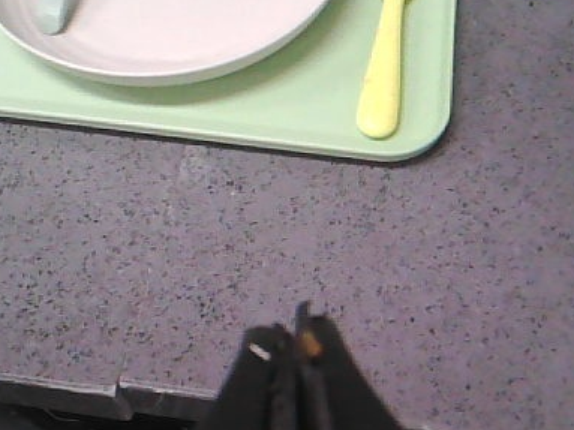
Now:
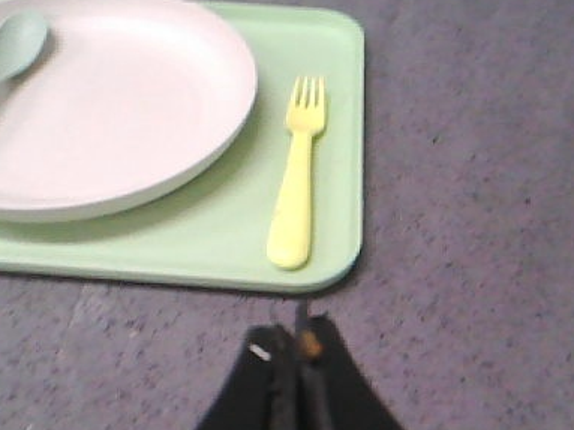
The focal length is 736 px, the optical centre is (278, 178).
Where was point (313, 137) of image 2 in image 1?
out of view
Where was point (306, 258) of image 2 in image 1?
[394, 128]
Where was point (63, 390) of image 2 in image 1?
[175, 240]
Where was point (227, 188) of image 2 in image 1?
[318, 52]
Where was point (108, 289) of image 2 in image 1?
[209, 150]
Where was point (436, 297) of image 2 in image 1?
[520, 169]
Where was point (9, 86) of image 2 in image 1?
out of view
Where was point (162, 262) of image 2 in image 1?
[258, 127]
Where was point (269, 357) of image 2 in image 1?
on the gripper
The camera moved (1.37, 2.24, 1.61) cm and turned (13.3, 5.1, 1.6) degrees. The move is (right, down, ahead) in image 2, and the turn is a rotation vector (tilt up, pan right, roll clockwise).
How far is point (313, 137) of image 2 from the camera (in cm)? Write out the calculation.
Match in image 1: out of view, so can't triangulate
Depth by eye ~ 45.8 cm
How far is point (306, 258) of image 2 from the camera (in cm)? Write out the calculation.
Match in image 1: (394, 128)
Lens distortion: small
With the camera's turn undone = (394, 128) rotated by (-13.3, -5.1, -1.6) degrees = (329, 297)
Parallax in y = 297 - 258 = 39 px
Pixels from centre = 297 - 178 = 119 px
Depth = (focal length * move down - pixels from centre * move ahead) / parallax = (736 * 2.24 - 119 * 1.61) / 39 = (1648.64 - 191.59) / 39 = 1457.05 / 39 = 37.4 cm
